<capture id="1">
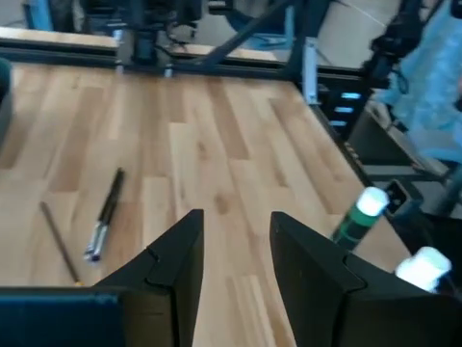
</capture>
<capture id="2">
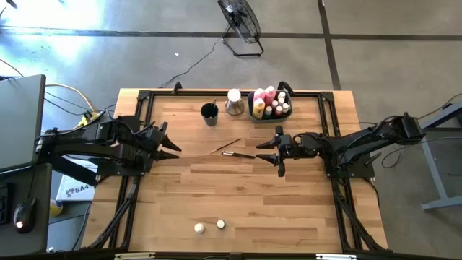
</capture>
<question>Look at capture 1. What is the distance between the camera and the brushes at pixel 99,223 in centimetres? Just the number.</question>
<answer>37.2</answer>
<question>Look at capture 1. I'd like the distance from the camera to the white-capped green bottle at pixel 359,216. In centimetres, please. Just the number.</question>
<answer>37.3</answer>
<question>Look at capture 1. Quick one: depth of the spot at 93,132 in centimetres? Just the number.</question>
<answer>50.5</answer>
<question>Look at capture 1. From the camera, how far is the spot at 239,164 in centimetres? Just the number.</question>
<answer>51.7</answer>
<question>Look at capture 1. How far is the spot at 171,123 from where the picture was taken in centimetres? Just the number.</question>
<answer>56.7</answer>
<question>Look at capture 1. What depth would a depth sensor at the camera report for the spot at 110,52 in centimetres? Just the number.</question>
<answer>70.5</answer>
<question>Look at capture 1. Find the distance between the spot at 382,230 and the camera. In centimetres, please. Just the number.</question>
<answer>46.4</answer>
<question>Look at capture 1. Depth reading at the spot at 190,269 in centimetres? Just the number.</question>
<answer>7.2</answer>
